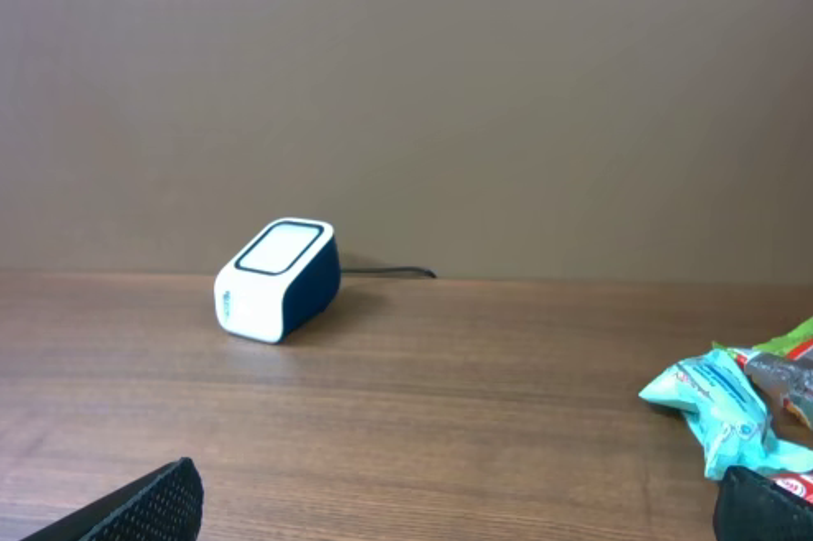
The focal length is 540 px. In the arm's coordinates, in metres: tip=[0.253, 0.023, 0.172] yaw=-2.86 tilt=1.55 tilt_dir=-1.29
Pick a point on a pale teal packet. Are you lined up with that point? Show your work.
Pale teal packet: at (703, 387)
Where the gripper would land if lowered vertically: below the picture
Offset right in the picture ≈ 0.160 m
Offset up in the picture ≈ 0.229 m
Picture right, in the arm's axes = (cos(yaw), sin(yaw)) = (cos(-2.86), sin(-2.86)) = (-0.961, -0.278)
Picture up, in the arm's axes = (-sin(yaw), cos(yaw)) = (0.278, -0.961)
Move = offset right * picture right + offset up * picture up = 0.160 * (-0.961, -0.278) + 0.229 * (0.278, -0.961) = (-0.090, -0.265) m
Target = tip + move = (0.253, 0.023) + (-0.090, -0.265) = (0.163, -0.242) m
Distance to move = sqrt((-0.090)^2 + (-0.265)^2) = 0.280 m
Lined up (within 0.02 m)? 0.280 >= 0.02, so no
